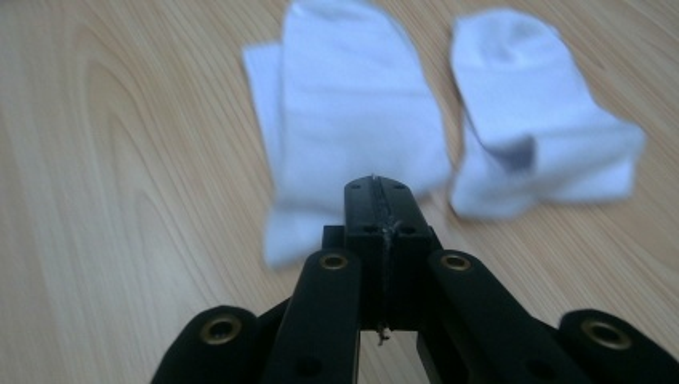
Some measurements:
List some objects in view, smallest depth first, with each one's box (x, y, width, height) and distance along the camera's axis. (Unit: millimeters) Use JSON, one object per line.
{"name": "white sock", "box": [243, 0, 209, 267], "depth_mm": 191}
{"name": "white sock", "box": [450, 8, 195, 211], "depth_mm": 193}

